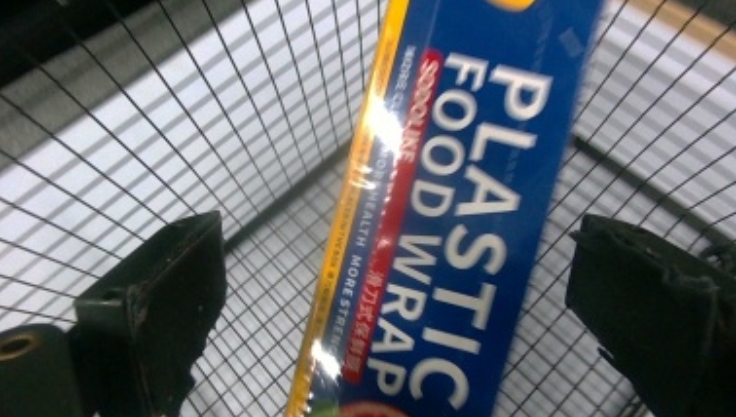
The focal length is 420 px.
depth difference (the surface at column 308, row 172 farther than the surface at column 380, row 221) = 156 mm
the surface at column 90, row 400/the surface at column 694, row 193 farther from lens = The surface at column 694, row 193
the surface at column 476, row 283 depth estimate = 101 mm
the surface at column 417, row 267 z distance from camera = 102 mm
